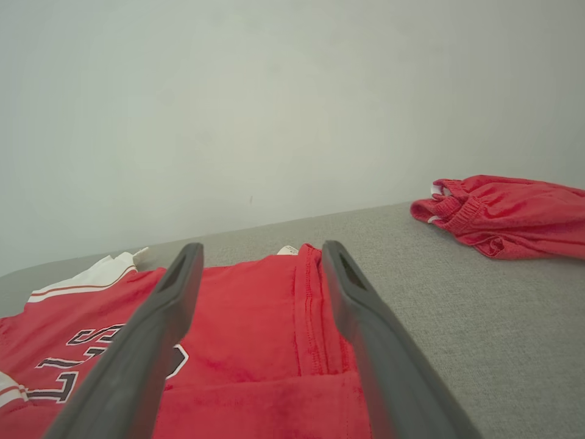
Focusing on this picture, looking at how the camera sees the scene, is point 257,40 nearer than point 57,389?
No

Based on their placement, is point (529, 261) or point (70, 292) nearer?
point (529, 261)

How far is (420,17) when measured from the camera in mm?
538

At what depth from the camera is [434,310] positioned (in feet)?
0.83

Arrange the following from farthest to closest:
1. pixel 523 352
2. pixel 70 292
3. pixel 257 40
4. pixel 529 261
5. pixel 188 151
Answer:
pixel 188 151
pixel 257 40
pixel 70 292
pixel 529 261
pixel 523 352

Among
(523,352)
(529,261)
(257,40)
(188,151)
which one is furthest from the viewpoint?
(188,151)

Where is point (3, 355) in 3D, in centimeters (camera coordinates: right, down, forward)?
(-30.3, 14.2, 27.7)

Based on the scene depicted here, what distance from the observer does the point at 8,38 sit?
568mm

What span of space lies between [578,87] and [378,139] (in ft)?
1.18

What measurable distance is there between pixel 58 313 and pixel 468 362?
0.42 meters

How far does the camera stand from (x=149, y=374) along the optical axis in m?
0.06

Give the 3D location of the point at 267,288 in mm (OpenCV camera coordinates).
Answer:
(-26, 69, 300)

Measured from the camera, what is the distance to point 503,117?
1.938ft

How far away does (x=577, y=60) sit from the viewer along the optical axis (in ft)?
1.80

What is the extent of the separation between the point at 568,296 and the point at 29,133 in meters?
0.94

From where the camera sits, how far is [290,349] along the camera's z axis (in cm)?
23.2

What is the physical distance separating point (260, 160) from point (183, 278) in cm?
57.2

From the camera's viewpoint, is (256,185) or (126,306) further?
(256,185)

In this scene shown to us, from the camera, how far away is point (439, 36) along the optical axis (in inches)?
21.54

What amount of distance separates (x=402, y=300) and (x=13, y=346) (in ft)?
1.32

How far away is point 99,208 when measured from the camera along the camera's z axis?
696 mm

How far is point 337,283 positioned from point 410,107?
588mm

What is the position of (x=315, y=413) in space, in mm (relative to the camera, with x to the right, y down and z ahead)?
(15, 118, 174)
